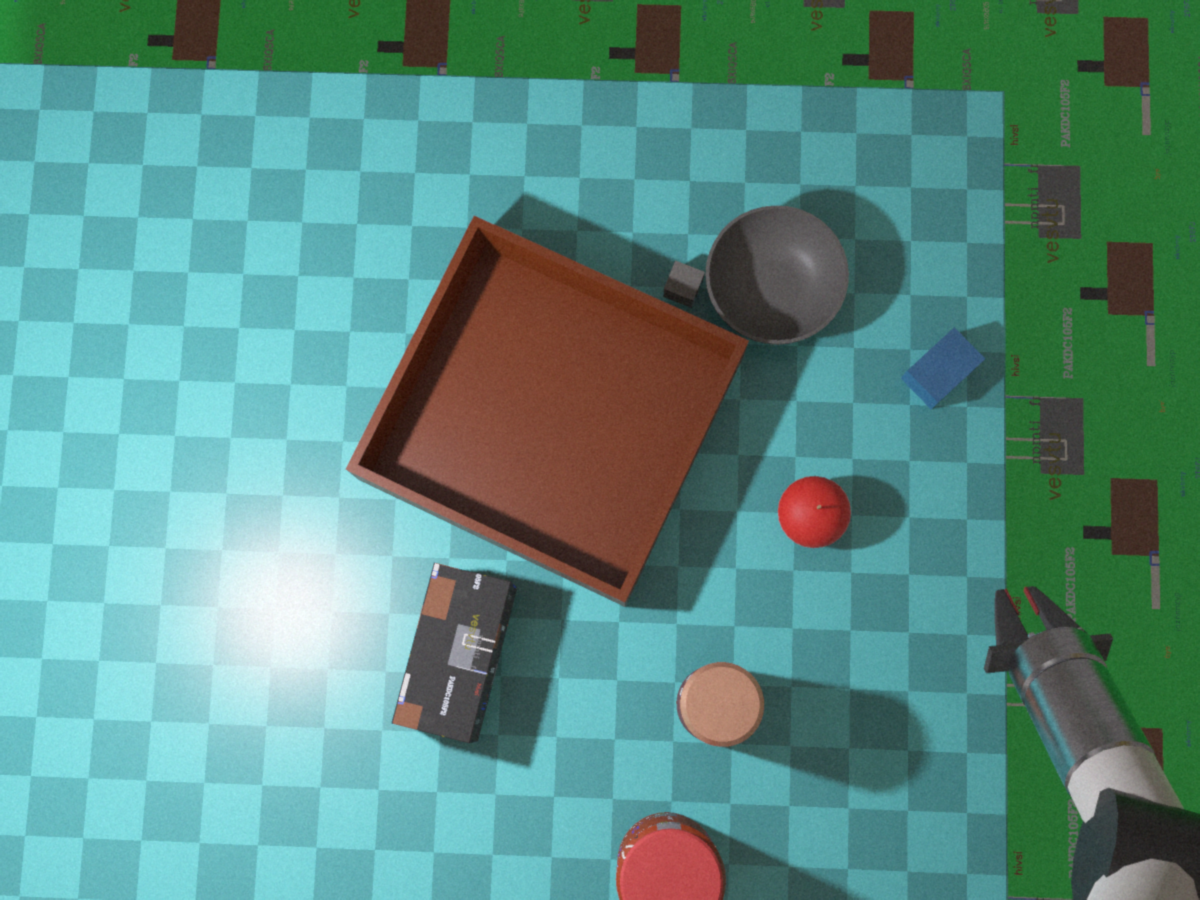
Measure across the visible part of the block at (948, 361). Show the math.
Real span ≈ 6.4 cm
Edges: (915, 393), (969, 343)
Span in the image = sqrt((969 - 915)^2 + (393 - 343)^2) = 74 px
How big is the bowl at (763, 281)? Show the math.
Real span ≈ 12.4 cm
Edges: (714, 306), (840, 243)
Span in the image = sqrt((840 - 714)^2 + (306 - 243)^2) = 141 px
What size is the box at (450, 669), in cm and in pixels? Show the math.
Real span ≈ 13.5 cm
Edges: (434, 734), (475, 573)
Span in the image = sqrt((475 - 434)^2 + (734 - 573)^2) = 166 px
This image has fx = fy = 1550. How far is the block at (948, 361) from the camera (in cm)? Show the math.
Depth = focal length * real span / span in the image = 1550 * 6.4 / 74 = 134.1 cm
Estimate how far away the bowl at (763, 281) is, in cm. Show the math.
Depth = focal length * real span / span in the image = 1550 * 12.4 / 141 = 136.3 cm
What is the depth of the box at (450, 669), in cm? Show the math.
Depth = focal length * real span / span in the image = 1550 * 13.5 / 166 = 126.1 cm
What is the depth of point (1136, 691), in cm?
226.3
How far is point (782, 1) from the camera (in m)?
2.446
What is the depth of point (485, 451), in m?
1.376
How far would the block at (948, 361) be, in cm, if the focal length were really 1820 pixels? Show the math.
Depth = focal length * real span / span in the image = 1820 * 6.4 / 74 = 157.4 cm
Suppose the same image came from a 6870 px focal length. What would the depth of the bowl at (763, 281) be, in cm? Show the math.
Depth = focal length * real span / span in the image = 6870 * 12.4 / 141 = 604.2 cm
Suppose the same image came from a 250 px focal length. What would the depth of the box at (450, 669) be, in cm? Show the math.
Depth = focal length * real span / span in the image = 250 * 13.5 / 166 = 20.3 cm
